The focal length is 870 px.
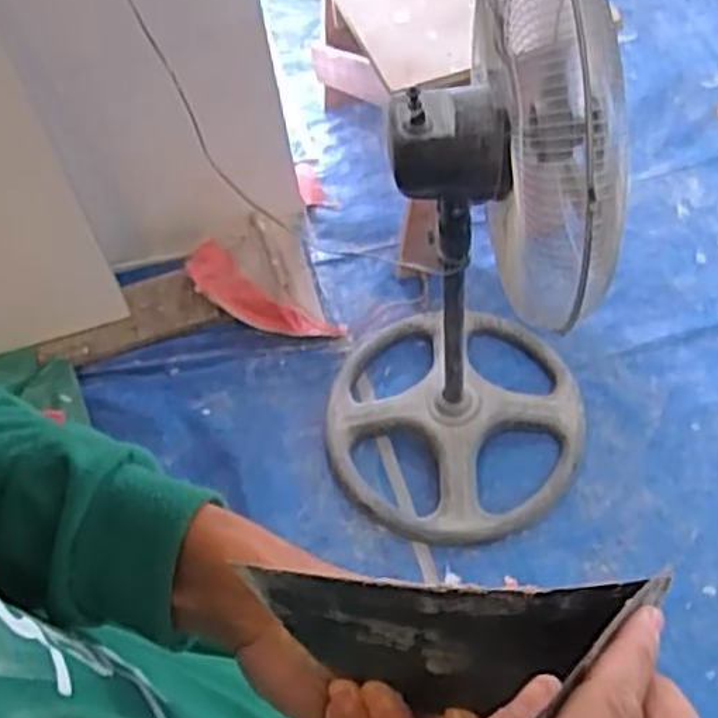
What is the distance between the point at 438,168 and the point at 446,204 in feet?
0.314

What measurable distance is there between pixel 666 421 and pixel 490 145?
78.7cm

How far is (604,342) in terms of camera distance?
1.618 metres

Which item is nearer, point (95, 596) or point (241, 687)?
point (95, 596)

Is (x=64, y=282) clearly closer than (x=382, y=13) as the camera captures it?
No

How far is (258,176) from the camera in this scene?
5.460ft

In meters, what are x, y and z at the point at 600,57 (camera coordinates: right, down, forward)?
(0.272, -0.340, 0.967)

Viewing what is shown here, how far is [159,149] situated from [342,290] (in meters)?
0.447

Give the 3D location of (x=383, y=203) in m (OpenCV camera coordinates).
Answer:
(0.052, -0.325, 1.810)

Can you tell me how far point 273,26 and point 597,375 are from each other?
117.9cm

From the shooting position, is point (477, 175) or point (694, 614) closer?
point (477, 175)

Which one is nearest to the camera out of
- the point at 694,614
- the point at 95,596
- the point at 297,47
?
the point at 95,596

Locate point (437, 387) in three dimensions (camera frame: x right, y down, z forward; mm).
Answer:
(139, 51, 1548)

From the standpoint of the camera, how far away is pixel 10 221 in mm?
1499

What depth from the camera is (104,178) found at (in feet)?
5.221

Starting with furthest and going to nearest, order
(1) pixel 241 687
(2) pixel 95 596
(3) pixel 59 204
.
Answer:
(3) pixel 59 204 → (1) pixel 241 687 → (2) pixel 95 596

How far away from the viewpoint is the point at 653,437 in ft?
5.011

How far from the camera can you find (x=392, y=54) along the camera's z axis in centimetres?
135.5

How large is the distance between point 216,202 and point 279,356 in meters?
0.327

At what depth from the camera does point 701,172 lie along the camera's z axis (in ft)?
5.858

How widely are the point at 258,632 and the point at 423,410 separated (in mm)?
1200

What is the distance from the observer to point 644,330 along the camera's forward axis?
1.616 m

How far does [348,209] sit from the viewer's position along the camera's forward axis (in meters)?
1.843
